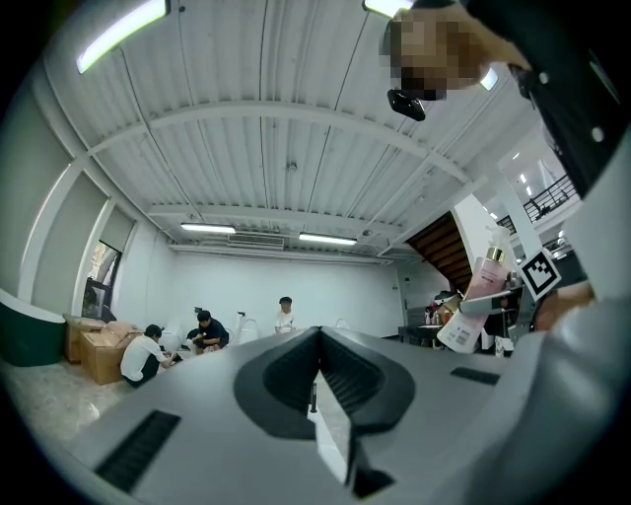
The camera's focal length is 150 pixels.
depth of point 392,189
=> roughly 2.05 m
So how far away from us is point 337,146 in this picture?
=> roughly 1.48 m
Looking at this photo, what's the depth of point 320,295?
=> roughly 3.68 m
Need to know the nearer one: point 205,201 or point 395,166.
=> point 395,166
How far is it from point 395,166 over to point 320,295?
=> roughly 3.14 m
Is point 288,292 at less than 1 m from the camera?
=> no
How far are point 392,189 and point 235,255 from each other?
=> roughly 3.75 m
